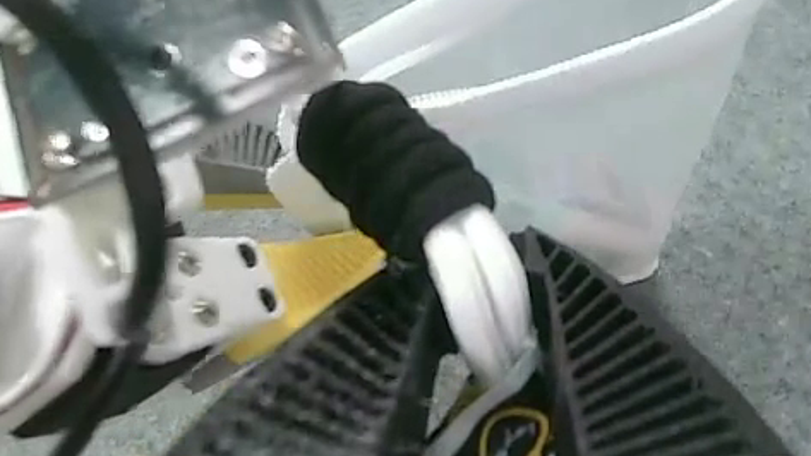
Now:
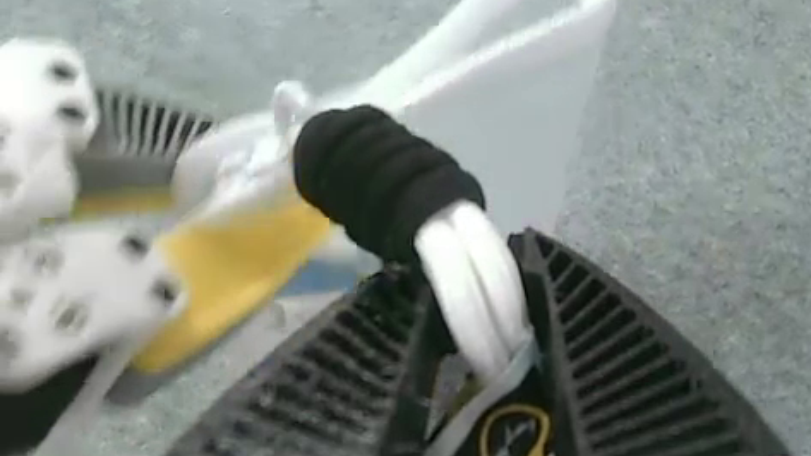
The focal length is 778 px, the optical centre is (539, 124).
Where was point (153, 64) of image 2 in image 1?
hidden
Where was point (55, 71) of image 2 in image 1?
moved
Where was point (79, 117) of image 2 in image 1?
moved
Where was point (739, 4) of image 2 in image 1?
out of view
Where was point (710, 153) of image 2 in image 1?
[767, 128]
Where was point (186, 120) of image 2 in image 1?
moved
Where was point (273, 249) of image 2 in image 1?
moved
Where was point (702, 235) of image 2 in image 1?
[754, 214]
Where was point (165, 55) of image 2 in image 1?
out of view
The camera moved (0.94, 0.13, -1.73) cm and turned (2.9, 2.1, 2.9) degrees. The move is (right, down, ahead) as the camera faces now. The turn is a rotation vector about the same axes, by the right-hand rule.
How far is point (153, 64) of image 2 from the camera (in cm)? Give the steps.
Match in image 1: hidden, so can't triangulate
Depth ≈ 42.8 cm
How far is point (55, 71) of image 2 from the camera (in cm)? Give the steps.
Match in image 1: it moved, so can't triangulate
Depth ≈ 15.6 cm
